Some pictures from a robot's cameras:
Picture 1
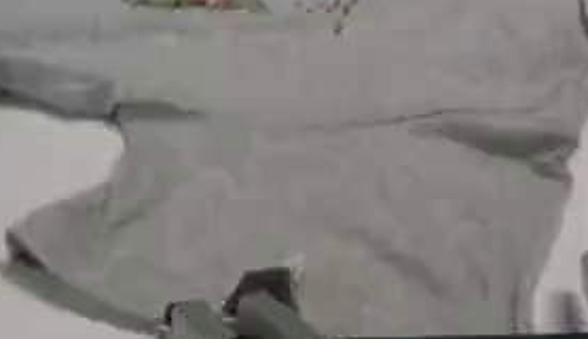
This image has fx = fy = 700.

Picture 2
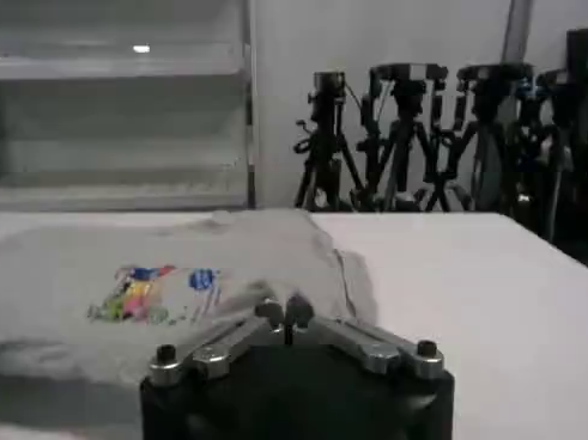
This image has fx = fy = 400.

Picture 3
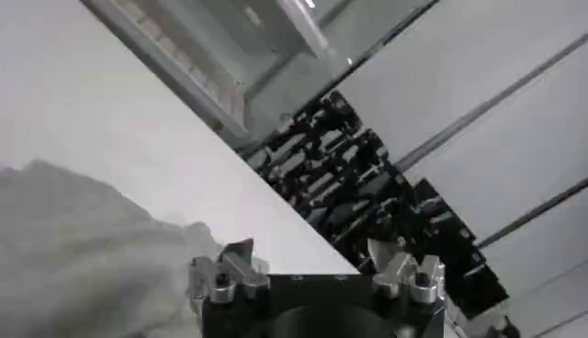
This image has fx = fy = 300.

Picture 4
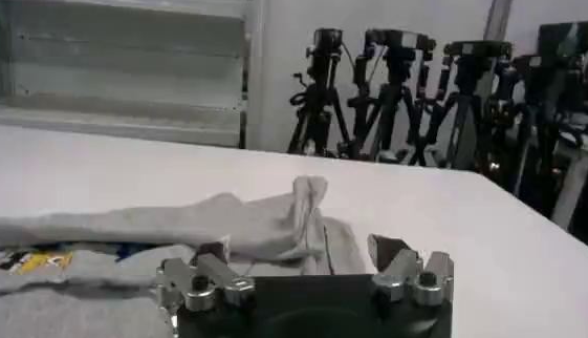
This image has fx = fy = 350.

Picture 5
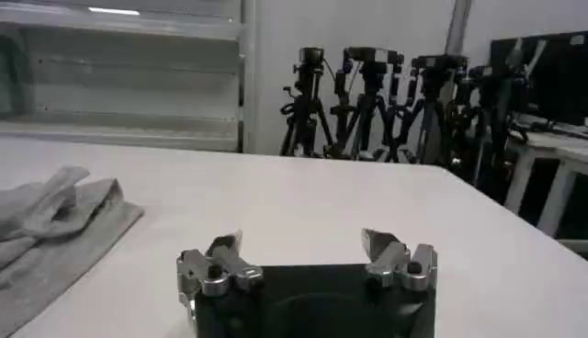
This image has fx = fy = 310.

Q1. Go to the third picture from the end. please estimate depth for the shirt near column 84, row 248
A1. It's about 9.1 in away.

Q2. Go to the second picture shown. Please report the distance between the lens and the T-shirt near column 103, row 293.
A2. Looks like 18.8 in.

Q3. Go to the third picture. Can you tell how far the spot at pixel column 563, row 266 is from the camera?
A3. Looks like 113.2 in.

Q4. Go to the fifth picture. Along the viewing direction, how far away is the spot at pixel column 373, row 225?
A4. It's roughly 16.3 in from the lens.

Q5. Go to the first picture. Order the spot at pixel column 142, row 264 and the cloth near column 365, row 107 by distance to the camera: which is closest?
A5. The spot at pixel column 142, row 264 is closer to the camera.

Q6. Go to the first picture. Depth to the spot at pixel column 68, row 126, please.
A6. Roughly 13.5 in from the viewpoint.

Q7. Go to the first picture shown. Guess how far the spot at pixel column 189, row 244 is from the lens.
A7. Somewhere near 10.5 in.

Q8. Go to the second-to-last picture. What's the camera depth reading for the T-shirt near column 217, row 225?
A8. Somewhere near 14.4 in.

